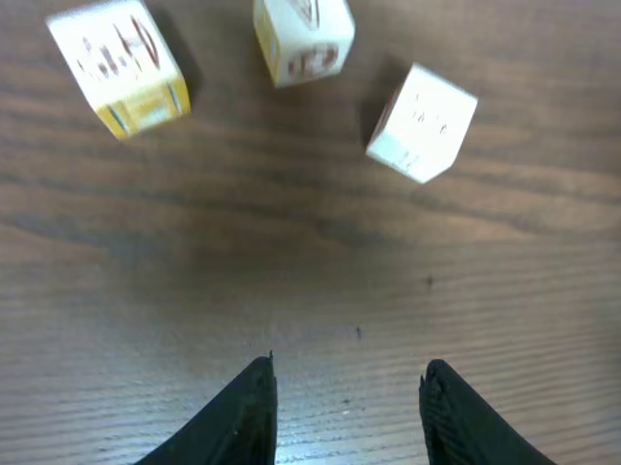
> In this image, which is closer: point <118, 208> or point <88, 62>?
point <88, 62>
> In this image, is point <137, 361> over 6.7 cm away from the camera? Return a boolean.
True
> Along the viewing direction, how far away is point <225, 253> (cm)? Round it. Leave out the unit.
17
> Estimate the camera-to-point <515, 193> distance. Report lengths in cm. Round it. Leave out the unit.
19
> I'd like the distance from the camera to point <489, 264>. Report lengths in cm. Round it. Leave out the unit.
18
